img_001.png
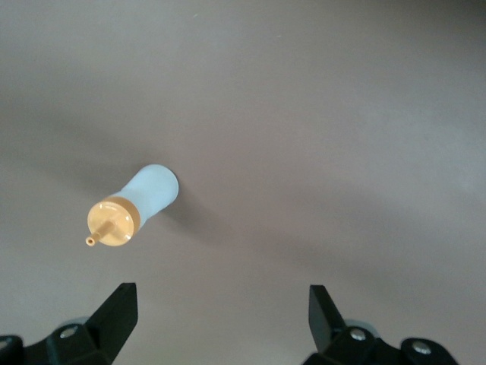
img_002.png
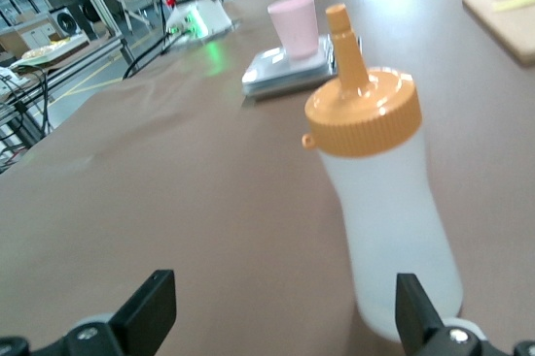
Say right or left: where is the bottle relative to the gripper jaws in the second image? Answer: right
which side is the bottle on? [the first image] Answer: left
